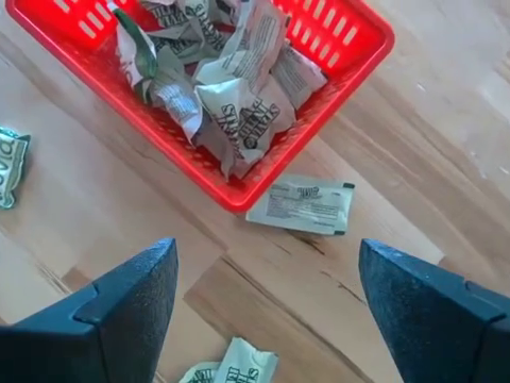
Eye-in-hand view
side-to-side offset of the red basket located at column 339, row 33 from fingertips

right 0.041 metres

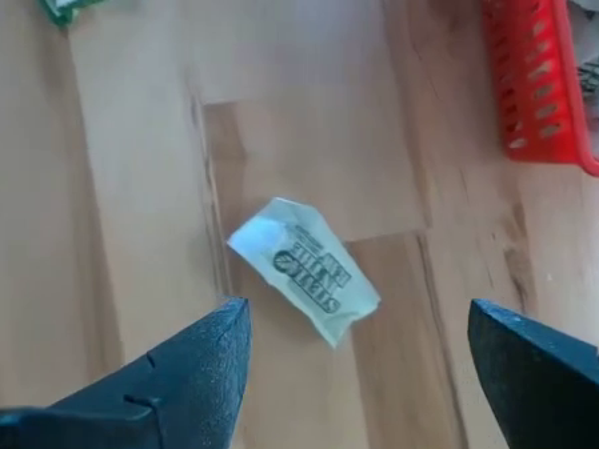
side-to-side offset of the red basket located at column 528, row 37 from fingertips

right 0.065 metres

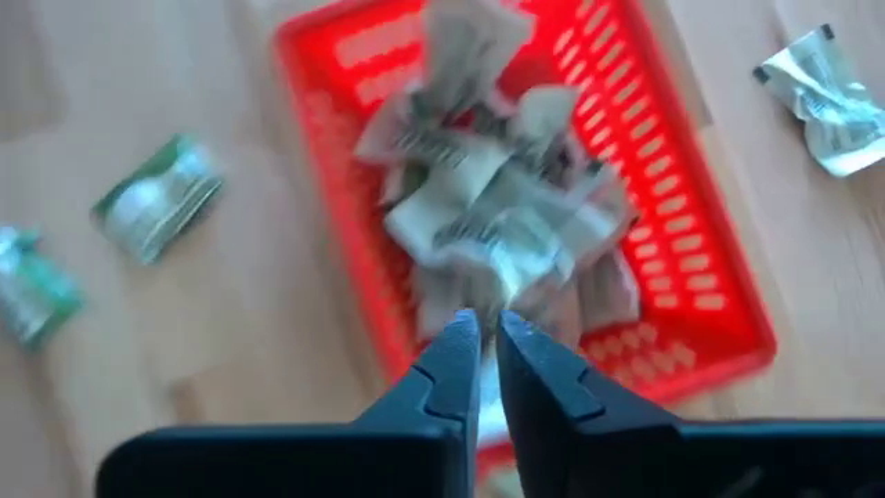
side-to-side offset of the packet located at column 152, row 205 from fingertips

left 0.138 metres

